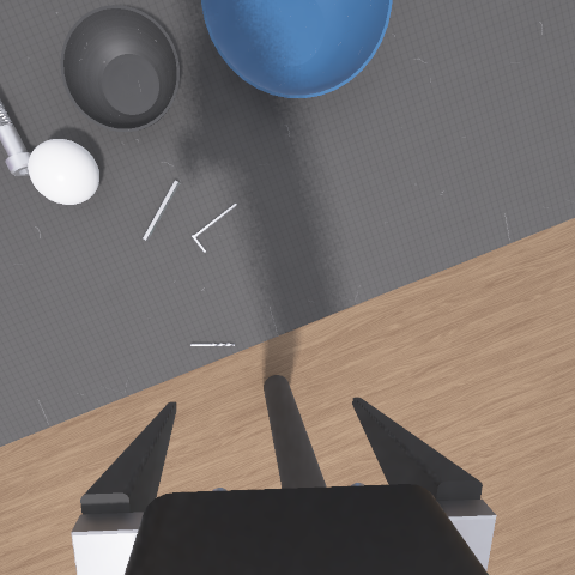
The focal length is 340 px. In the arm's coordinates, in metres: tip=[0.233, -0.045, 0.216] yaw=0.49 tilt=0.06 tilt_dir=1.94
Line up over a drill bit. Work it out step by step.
Drill bit: pixel (211, 344)
Where the gripper would land: (246, 298)
Gap right in the picture ≈ -0.044 m
Gap up in the picture ≈ -0.058 m
Picture right, in the arm's axes = (cos(yaw), sin(yaw)) = (cos(0.49), sin(0.49)) = (0.882, 0.471)
Picture up, in the arm's axes = (-sin(yaw), cos(yaw)) = (-0.471, 0.882)
Move = gap right * picture right + gap up * picture up = -0.044 * (0.882, 0.471) + (-0.058) * (-0.471, 0.882) = (-0.011, -0.072) m
New position = tip + move = (0.233, -0.045) + (-0.011, -0.072) = (0.222, -0.117) m
Distance to move = sqrt((-0.011)^2 + (-0.072)^2) = 0.073 m
Lined up before moving (within 0.02 m)? 0.073 >= 0.02, so no
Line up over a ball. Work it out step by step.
Ball: pixel (64, 171)
Where the gripper would land: (246, 298)
Gap right in the picture ≈ -0.181 m
Gap up in the picture ≈ 0.142 m
Picture right, in the arm's axes = (cos(yaw), sin(yaw)) = (cos(0.49), sin(0.49)) = (0.882, 0.471)
Picture up, in the arm's axes = (-sin(yaw), cos(yaw)) = (-0.471, 0.882)
Move = gap right * picture right + gap up * picture up = -0.181 * (0.882, 0.471) + 0.142 * (-0.471, 0.882) = (-0.227, 0.040) m
New position = tip + move = (0.233, -0.045) + (-0.227, 0.040) = (0.006, -0.005) m
Distance to move = sqrt((-0.227)^2 + 0.040^2) = 0.230 m
Lined up before moving (within 0.02 m)? 0.230 >= 0.02, so no
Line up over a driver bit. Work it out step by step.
Driver bit: pixel (161, 210)
Where the gripper would land: (246, 298)
Gap right in the picture ≈ -0.100 m
Gap up in the picture ≈ 0.109 m
Picture right, in the arm's axes = (cos(yaw), sin(yaw)) = (cos(0.49), sin(0.49)) = (0.882, 0.471)
Picture up, in the arm's axes = (-sin(yaw), cos(yaw)) = (-0.471, 0.882)
Move = gap right * picture right + gap up * picture up = -0.100 * (0.882, 0.471) + 0.109 * (-0.471, 0.882) = (-0.140, 0.049) m
New position = tip + move = (0.233, -0.045) + (-0.140, 0.049) = (0.093, 0.004) m
Distance to move = sqrt((-0.140)^2 + 0.049^2) = 0.148 m
Lined up before moving (within 0.02 m)? 0.148 >= 0.02, so no
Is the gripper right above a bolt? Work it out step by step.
Bolt: pixel (4, 128)
Where the gripper would land: (246, 298)
Gap right in the picture ≈ -0.257 m
Gap up in the picture ≈ 0.194 m
Picture right, in the arm's axes = (cos(yaw), sin(yaw)) = (cos(0.49), sin(0.49)) = (0.882, 0.471)
Picture up, in the arm's axes = (-sin(yaw), cos(yaw)) = (-0.471, 0.882)
Move = gap right * picture right + gap up * picture up = -0.257 * (0.882, 0.471) + 0.194 * (-0.471, 0.882) = (-0.318, 0.050) m
New position = tip + move = (0.233, -0.045) + (-0.318, 0.050) = (-0.085, 0.005) m
Distance to move = sqrt((-0.318)^2 + 0.050^2) = 0.322 m
Lined up (within 0.02 m)? 0.322 >= 0.02, so no
